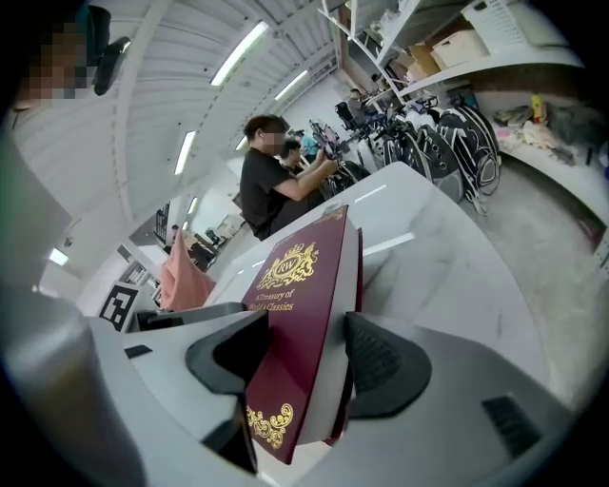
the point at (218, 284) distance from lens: 28.9 in
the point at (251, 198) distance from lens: 31.2 in
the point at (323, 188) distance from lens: 34.1 in
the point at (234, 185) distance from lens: 168.1 in
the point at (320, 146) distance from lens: 115.5 in
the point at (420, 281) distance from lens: 5.0 in
